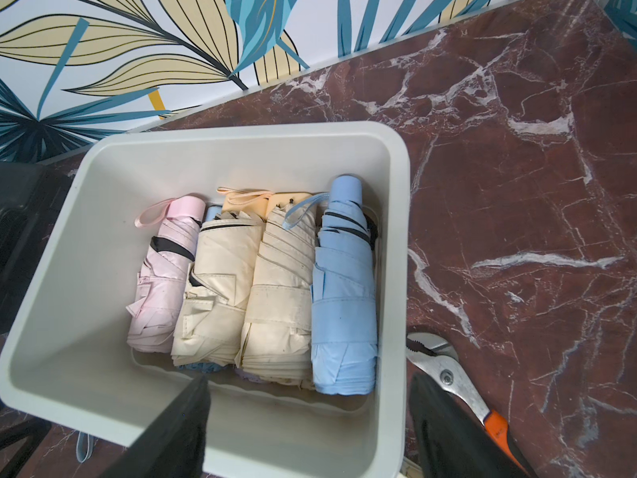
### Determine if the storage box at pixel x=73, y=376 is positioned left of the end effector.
Yes.

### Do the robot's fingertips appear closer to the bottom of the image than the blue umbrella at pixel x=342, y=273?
Yes.

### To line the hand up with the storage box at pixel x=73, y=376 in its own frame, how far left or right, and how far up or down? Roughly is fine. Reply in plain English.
Aligning the claw with the storage box at pixel x=73, y=376 in the gripper's own frame takes 20 centimetres to the left and 11 centimetres down.

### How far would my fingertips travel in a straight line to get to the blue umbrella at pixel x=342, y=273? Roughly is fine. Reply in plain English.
The Euclidean distance from the gripper fingertips to the blue umbrella at pixel x=342, y=273 is 11 centimetres.

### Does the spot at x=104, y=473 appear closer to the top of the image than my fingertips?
No.

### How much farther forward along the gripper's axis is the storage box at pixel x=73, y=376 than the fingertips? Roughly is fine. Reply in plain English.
The approach depth from the fingertips to the storage box at pixel x=73, y=376 is about 9 centimetres.

